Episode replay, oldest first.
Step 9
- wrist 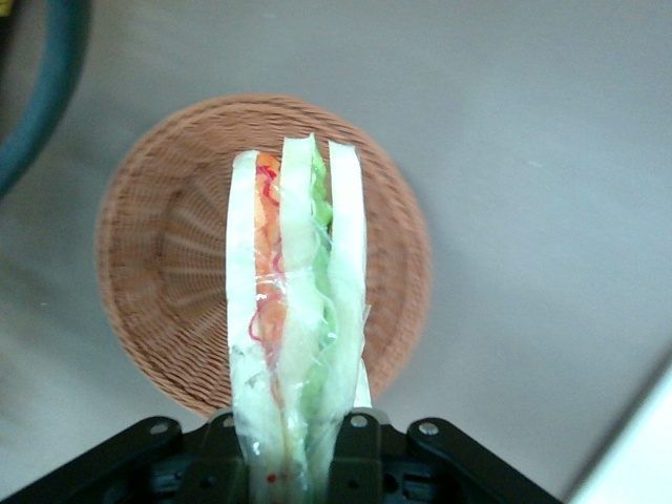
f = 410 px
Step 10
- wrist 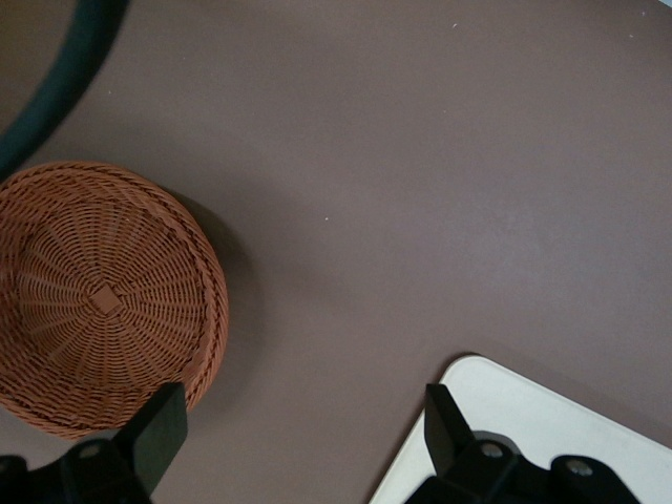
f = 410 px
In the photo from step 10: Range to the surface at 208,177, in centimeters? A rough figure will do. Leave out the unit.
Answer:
44
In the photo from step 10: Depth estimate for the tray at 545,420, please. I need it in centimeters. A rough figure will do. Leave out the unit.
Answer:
46
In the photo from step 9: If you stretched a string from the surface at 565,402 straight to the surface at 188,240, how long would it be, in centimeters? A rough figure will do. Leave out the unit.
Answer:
39
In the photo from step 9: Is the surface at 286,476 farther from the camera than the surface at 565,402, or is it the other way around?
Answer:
surface at 565,402
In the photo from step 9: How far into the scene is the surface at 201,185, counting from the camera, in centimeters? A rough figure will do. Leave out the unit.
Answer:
38
